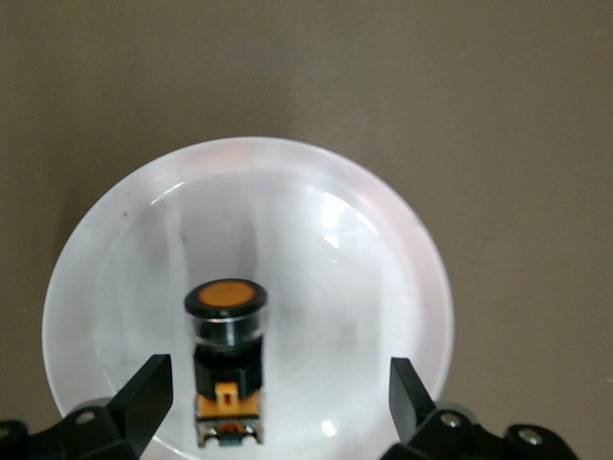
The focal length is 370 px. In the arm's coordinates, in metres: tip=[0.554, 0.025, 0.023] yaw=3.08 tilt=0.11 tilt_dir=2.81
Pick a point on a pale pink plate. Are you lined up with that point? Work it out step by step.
Pale pink plate: at (316, 220)
Spot straight below the gripper: (282, 345)
Error right in the image: about 0.017 m
Error up in the image: about 0.062 m
Image right, in the arm's axes = (cos(yaw), sin(yaw)) = (cos(3.08), sin(3.08)) = (-0.998, 0.062)
Image up, in the arm's axes = (-sin(yaw), cos(yaw)) = (-0.062, -0.998)
Move = error right * image right + error up * image up = 0.017 * (-0.998, 0.062) + 0.062 * (-0.062, -0.998) = (-0.021, -0.061) m
New position = tip + move = (0.554, 0.025) + (-0.021, -0.061) = (0.533, -0.036) m
Distance to move = sqrt((-0.021)^2 + (-0.061)^2) = 0.065 m
Lined up (within 0.02 m)? 0.065 >= 0.02, so no
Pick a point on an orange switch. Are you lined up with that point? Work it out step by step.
Orange switch: at (226, 355)
Spot straight below the gripper: (282, 345)
Error right in the image: about -0.024 m
Error up in the image: about 0.012 m, ignoring height (the point only appears below the landing spot because of the viewpoint)
Image right, in the arm's axes = (cos(yaw), sin(yaw)) = (cos(3.08), sin(3.08)) = (-0.998, 0.062)
Image up, in the arm's axes = (-sin(yaw), cos(yaw)) = (-0.062, -0.998)
Move = error right * image right + error up * image up = -0.024 * (-0.998, 0.062) + 0.012 * (-0.062, -0.998) = (0.023, -0.013) m
New position = tip + move = (0.554, 0.025) + (0.023, -0.013) = (0.577, 0.012) m
Distance to move = sqrt(0.023^2 + (-0.013)^2) = 0.026 m
Lined up (within 0.02 m)? 0.026 >= 0.02, so no
